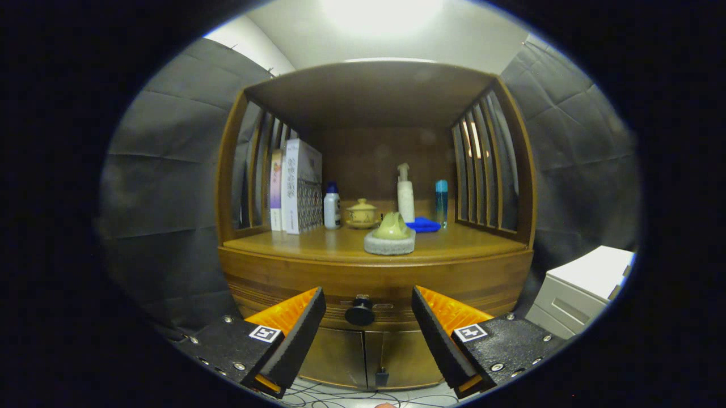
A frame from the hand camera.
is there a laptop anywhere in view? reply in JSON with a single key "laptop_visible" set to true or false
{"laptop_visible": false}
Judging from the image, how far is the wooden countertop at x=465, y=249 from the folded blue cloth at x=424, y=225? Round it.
They're about 7 inches apart.
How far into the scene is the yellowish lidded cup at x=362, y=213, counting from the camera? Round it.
Estimated at 18 inches.
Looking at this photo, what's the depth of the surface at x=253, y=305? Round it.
It's roughly 10 inches from the lens.
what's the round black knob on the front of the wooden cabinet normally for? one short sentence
It's a handle for pulling the drawer open.
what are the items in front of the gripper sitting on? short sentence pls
They're sitting on a shelf in a brown wooden cabinet with slatted sides.
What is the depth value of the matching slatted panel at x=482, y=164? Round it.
14 inches or so.
